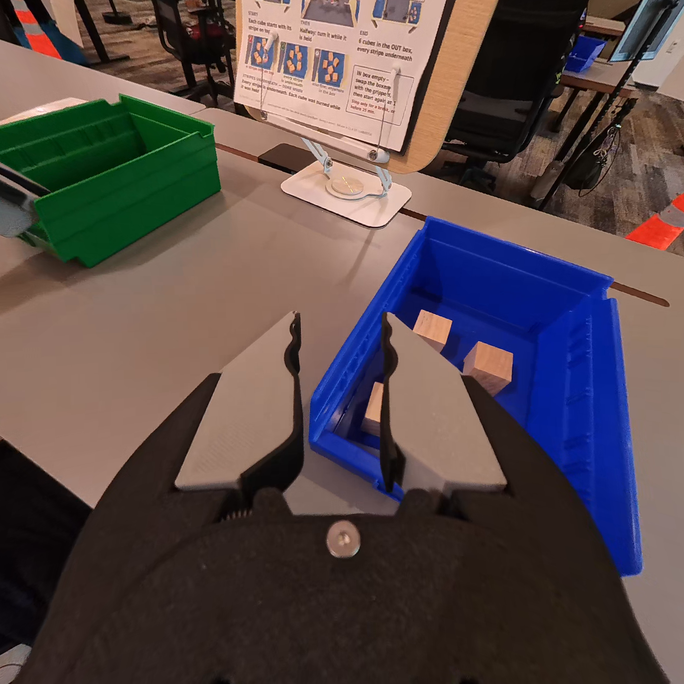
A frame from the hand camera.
How far off is the blue bin at <577, 425> from whoever took this picture? In centimeters, please. Answer in a sentence. -> Its depth is about 24.9 cm.
Please estimate how far the printed sheet at <340, 74> lies from the blue bin at <577, 425>. In centimeters, please. Tell me briefly. -> Around 48.4 cm, point to point.
How far is the printed sheet at <340, 74> from where the picture was taken? In centimeters, please. Tell me briefly. -> Roughly 37.3 cm.
Give the depth of the surface at <395, 180> relative to the camera. In centimeters, please. Tell me briefly. -> Roughly 61.1 cm from the viewpoint.
How far does the surface at <539, 663> lie from the point of view of this shot? In centimeters, please. Tell me briefly. -> Looks like 3.8 cm.
Okay, how far behind the surface at <119, 459> does the surface at <573, 134> sit? In centimeters, please. Tell me briefly. -> Close to 163.6 cm.
Estimate, in the real 3D scene, the distance from the surface at <573, 134> to the surface at <389, 112>. In centimeters, please. Tell me briefly. -> Approximately 238.6 cm.
Camera-to-surface at <380, 271> range? In centimeters, please. Tell me briefly. -> Close to 44.1 cm.
